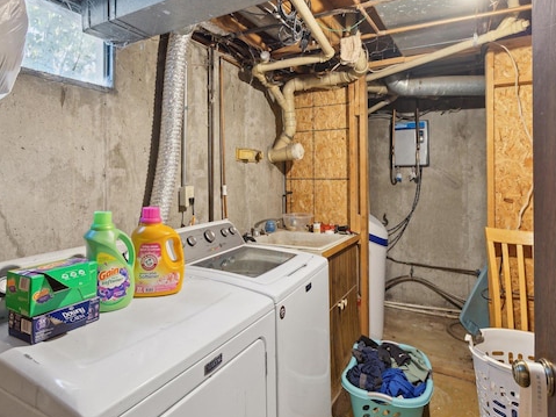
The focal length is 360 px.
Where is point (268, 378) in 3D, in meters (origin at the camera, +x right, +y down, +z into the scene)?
(-0.03, 0.56, 1.17)

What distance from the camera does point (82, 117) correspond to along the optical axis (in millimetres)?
1515

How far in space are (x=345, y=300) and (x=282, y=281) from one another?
1.28 metres

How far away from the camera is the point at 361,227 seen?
9.97 feet

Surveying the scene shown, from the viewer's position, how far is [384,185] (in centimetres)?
406

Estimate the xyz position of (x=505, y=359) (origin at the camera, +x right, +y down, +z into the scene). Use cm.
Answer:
(117, 78, 193)

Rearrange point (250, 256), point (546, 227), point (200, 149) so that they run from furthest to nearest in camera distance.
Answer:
point (200, 149)
point (250, 256)
point (546, 227)

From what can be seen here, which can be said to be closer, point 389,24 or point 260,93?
point 389,24

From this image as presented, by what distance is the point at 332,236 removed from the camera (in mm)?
2819

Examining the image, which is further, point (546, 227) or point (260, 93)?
point (260, 93)

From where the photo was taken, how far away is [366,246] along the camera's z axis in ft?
9.96

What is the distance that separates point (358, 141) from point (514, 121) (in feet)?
3.48

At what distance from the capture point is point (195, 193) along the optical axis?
7.34 ft

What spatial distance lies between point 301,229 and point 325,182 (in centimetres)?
48

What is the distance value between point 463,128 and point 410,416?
9.44 ft

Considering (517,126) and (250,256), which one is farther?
(517,126)

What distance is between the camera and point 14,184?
4.15 feet

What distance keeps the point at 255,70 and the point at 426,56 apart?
4.10 ft

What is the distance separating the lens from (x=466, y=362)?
9.30ft

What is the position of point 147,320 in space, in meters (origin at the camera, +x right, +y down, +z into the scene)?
(-0.36, 0.31, 0.95)

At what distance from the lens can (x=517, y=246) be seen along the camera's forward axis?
2283 millimetres

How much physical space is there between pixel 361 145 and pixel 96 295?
2559 millimetres

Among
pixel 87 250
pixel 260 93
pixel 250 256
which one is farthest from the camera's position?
pixel 260 93
